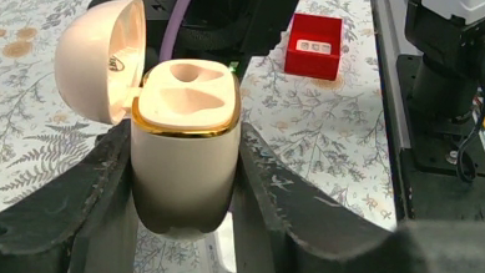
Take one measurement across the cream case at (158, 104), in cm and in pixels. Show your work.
Real size ≈ 5.1 cm
Opposite edges: (96, 6), (226, 209)
Size in the image = √((226 - 96)² + (209 - 6)²) = 241 px
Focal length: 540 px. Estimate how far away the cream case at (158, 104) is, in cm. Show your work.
Distance from the camera = focal length · real size / size in the image = 540 · 5.1 / 241 = 11.4 cm
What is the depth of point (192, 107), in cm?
10.7
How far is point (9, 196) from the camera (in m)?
0.510
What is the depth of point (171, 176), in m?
0.103
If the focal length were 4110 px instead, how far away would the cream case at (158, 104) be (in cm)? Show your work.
Distance from the camera = focal length · real size / size in the image = 4110 · 5.1 / 241 = 87.0 cm
